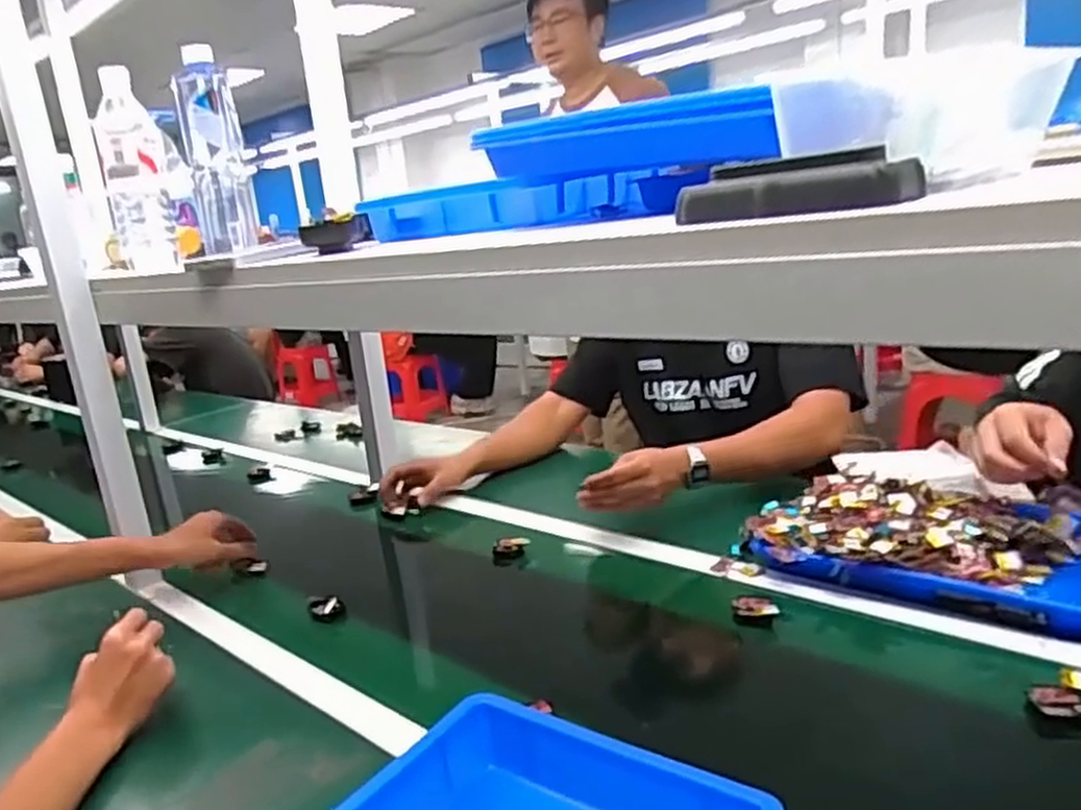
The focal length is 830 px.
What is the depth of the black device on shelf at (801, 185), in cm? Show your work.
Opposite edges: (677, 201), (925, 171)
Actual size: about 12.2 cm
Size in the image = sqrt((925 - 677)^2 + (201 - 171)^2) = 250 px
Depth = focal length * actual size / size in the image = 830 * 12.2 / 250 = 40.5 cm
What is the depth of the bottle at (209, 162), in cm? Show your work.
Opposite edges: (193, 43), (236, 253)
Actual size: about 23.8 cm
Size in the image = sqrt((236 - 193)^2 + (253 - 43)^2) = 214 px
Depth = focal length * actual size / size in the image = 830 * 23.8 / 214 = 92.3 cm
